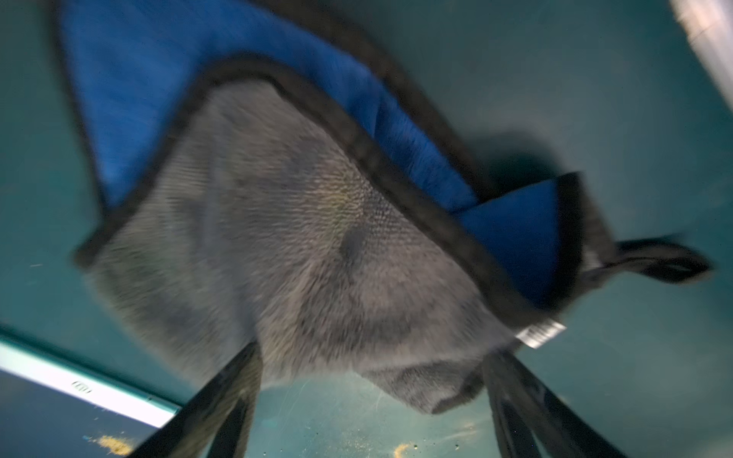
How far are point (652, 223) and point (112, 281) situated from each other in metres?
0.28

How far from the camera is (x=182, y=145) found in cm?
11.6

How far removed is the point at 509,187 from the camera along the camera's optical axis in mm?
125

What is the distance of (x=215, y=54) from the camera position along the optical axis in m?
0.10

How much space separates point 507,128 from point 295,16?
0.318ft

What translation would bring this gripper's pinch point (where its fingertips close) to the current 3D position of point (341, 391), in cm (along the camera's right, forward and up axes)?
(-1.9, 9.9, -7.2)

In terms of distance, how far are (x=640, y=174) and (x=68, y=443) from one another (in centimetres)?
45.7

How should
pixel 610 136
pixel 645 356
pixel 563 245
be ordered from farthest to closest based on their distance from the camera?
pixel 645 356
pixel 610 136
pixel 563 245

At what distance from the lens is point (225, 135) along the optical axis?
11.0cm

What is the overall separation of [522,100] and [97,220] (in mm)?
215

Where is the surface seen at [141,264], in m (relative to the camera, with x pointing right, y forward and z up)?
(-0.117, 0.134, -0.023)

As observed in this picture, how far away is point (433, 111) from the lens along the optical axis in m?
0.11

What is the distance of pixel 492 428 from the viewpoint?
0.697 ft

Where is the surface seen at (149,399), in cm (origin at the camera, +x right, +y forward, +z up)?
(-16.7, 19.8, -13.1)

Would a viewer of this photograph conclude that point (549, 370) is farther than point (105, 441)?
No

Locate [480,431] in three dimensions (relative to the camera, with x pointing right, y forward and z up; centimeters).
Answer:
(9.6, 21.5, -16.7)

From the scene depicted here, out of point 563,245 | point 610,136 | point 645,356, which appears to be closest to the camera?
point 563,245

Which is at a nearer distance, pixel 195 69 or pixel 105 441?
pixel 195 69

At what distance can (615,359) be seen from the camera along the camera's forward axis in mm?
177

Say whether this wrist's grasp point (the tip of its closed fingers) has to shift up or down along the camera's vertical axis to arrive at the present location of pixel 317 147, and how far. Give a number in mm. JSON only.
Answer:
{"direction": "up", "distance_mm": 77}

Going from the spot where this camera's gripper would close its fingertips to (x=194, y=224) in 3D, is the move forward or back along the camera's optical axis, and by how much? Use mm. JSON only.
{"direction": "forward", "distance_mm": 29}

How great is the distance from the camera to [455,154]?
0.11m

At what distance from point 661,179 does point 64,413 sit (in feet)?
1.41

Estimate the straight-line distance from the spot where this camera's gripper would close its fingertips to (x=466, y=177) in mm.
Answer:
83

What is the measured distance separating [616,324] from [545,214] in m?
0.13

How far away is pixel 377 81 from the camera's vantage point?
4.09 inches

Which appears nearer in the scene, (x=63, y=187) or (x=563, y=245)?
(x=563, y=245)
